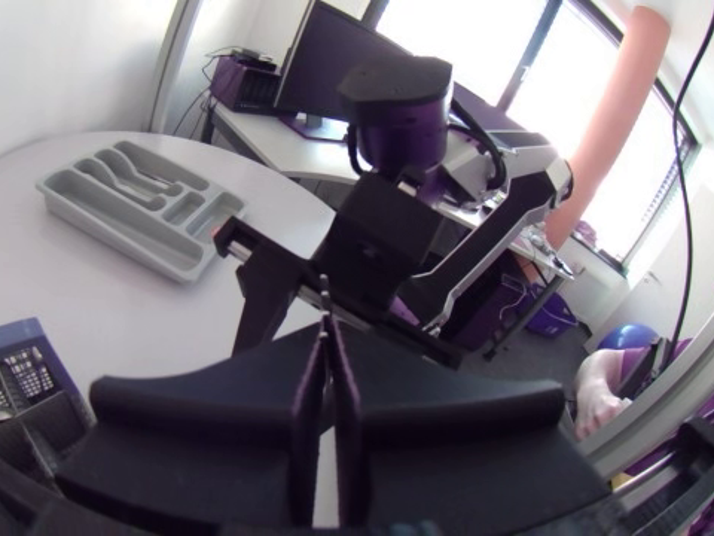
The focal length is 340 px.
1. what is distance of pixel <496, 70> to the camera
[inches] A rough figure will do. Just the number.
75
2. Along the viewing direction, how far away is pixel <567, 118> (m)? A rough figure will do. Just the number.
2.01
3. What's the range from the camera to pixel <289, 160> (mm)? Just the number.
1062
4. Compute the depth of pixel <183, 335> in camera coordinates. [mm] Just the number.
411
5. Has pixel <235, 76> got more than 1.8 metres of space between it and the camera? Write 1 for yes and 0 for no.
0
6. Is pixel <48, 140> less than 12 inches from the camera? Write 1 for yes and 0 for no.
0
